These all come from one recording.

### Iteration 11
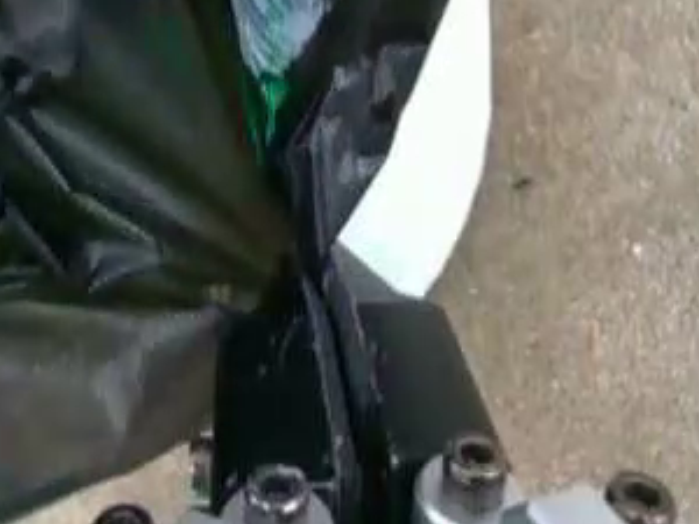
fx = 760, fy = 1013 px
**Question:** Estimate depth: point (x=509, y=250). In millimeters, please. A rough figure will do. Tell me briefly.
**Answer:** The distance from the camera to point (x=509, y=250) is 345 millimeters.

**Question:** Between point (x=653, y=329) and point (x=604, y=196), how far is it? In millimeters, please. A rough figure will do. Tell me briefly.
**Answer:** Point (x=604, y=196) and point (x=653, y=329) sit about 47 millimeters from each other.


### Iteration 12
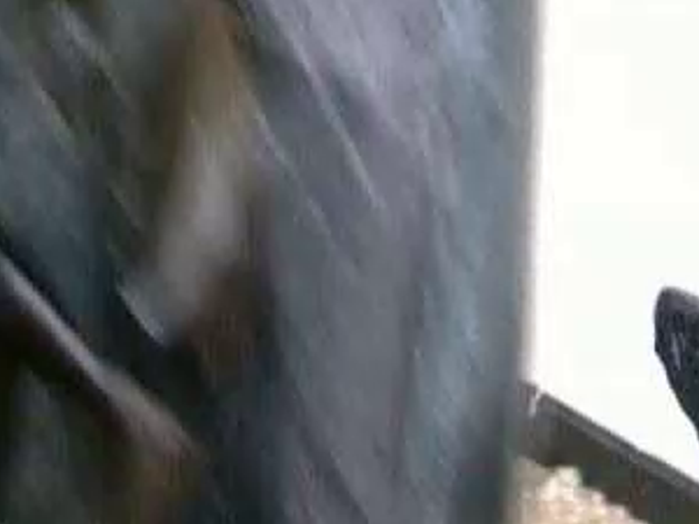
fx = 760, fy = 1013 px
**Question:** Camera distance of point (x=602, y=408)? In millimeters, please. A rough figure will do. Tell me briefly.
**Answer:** Point (x=602, y=408) has a depth from the camera of 556 millimeters.

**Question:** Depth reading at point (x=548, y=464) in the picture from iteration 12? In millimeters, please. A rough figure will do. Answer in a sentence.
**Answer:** The distance from the camera to point (x=548, y=464) in the picture from iteration 12 comes out to 603 millimeters.

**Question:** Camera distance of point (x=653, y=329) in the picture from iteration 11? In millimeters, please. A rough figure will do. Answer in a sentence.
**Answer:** Point (x=653, y=329) in the picture from iteration 11 lies at roughly 321 millimeters from the camera.

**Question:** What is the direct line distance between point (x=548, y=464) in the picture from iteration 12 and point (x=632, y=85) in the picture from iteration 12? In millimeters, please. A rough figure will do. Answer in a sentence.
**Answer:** The straight-line distance between point (x=548, y=464) in the picture from iteration 12 and point (x=632, y=85) in the picture from iteration 12 is 259 millimeters.

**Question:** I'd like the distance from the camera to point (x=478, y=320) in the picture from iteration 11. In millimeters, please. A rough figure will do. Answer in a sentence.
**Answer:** Point (x=478, y=320) in the picture from iteration 11 is at a depth of 341 millimeters.

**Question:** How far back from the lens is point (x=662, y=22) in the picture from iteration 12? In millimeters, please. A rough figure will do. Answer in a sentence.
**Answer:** The distance from the camera to point (x=662, y=22) in the picture from iteration 12 comes out to 398 millimeters.

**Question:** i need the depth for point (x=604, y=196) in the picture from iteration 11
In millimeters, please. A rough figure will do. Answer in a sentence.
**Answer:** The distance from the camera to point (x=604, y=196) in the picture from iteration 11 is 339 millimeters.

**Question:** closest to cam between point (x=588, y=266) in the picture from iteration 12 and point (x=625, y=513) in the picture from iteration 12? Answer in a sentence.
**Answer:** Comparing point (x=588, y=266) in the picture from iteration 12 and point (x=625, y=513) in the picture from iteration 12, the smaller distance from the camera belongs to point (x=588, y=266) in the picture from iteration 12.

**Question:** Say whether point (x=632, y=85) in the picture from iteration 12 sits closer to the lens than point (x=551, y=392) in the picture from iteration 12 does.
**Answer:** yep

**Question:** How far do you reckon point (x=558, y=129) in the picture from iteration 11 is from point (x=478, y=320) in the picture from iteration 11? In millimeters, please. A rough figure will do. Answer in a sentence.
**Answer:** A string stretched from point (x=558, y=129) in the picture from iteration 11 to point (x=478, y=320) in the picture from iteration 11 would measure 73 millimeters.

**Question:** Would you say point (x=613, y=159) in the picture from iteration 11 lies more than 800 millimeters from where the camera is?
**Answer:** nope

